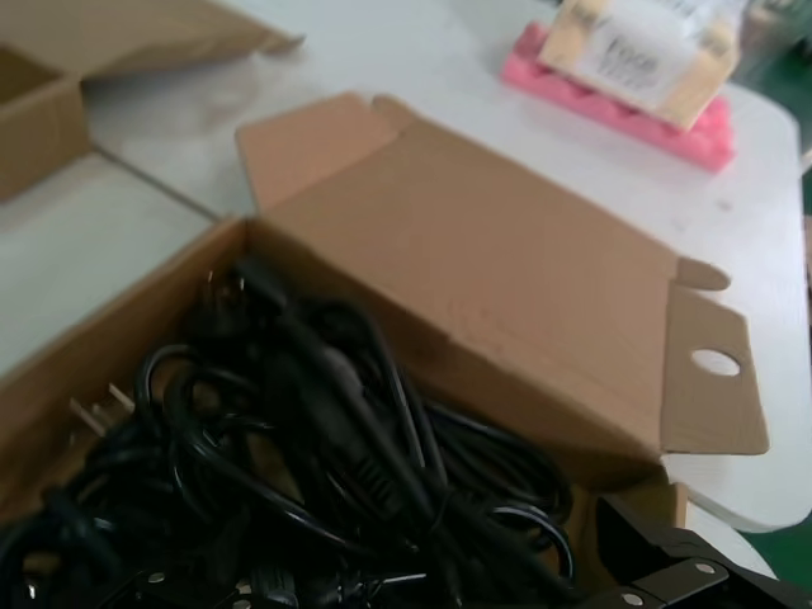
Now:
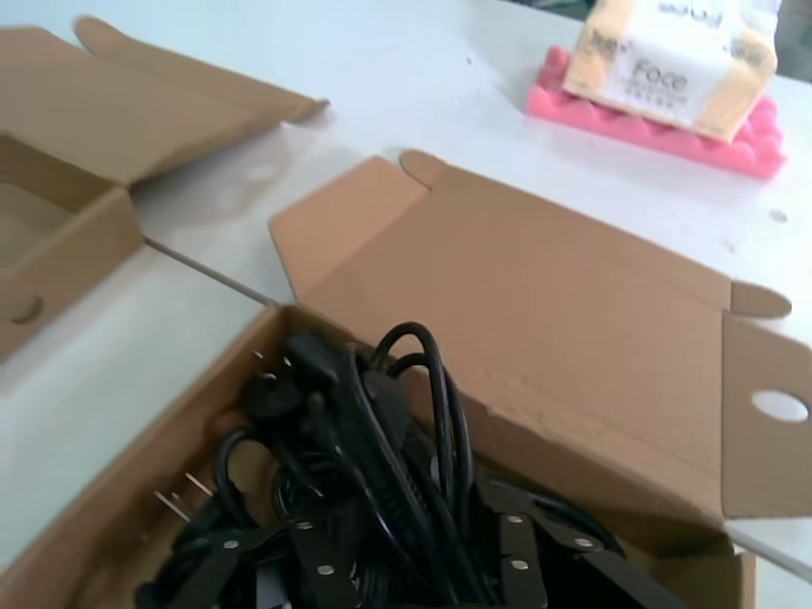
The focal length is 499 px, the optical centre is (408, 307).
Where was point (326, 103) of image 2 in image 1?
[302, 39]
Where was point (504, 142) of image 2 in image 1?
[477, 104]
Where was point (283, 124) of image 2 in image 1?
[254, 54]
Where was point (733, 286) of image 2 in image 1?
[680, 260]
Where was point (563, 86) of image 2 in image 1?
[540, 59]
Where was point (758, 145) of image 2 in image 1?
[712, 137]
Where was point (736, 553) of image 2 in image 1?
[671, 483]
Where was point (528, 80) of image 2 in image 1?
[505, 50]
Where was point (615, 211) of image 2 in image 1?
[579, 181]
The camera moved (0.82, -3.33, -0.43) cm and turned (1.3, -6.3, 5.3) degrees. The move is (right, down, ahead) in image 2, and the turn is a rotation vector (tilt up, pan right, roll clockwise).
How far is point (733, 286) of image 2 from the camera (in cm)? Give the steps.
In image 1: (680, 260)
Lens distortion: small
Corrected for the turn = (680, 260) rotated by (-1.3, 6.3, -5.3) degrees = (750, 239)
Parallax in y = 239 - 286 = -47 px
Pixels from centre = 239 - 307 = -68 px
Depth = (focal length · move down - pixels from centre · move ahead) / parallax = (499 · (-3.33) - (-68) · (-0.43)) / (-47) = (-1661.67 - 29.24) / (-47) = -1690.91 / (-47) = 36.0 cm
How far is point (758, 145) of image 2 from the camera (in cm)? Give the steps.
In image 1: (712, 137)
Lens distortion: small
Corrected for the turn = (712, 137) rotated by (-1.3, 6.3, -5.3) degrees = (771, 105)
Parallax in y = 105 - 145 = -40 px
Pixels from centre = 105 - 307 = -202 px
Depth = (focal length · move down - pixels from centre · move ahead) / parallax = (499 · (-3.33) - (-202) · (-0.43)) / (-40) = (-1661.67 - 86.86) / (-40) = -1748.53 / (-40) = 43.7 cm
